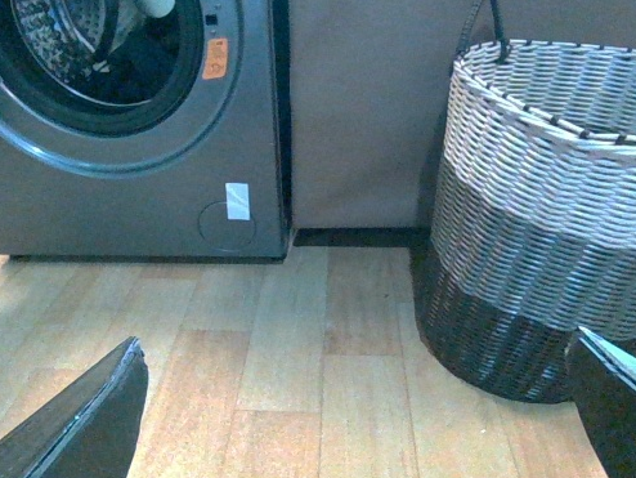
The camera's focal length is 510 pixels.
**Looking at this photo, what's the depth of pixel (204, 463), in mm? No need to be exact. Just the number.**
663

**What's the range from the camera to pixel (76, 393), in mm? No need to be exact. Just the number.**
81

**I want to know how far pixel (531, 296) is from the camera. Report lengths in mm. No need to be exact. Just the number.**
644

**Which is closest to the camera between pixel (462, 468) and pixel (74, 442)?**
pixel (74, 442)

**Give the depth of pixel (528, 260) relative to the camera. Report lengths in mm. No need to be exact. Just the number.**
624

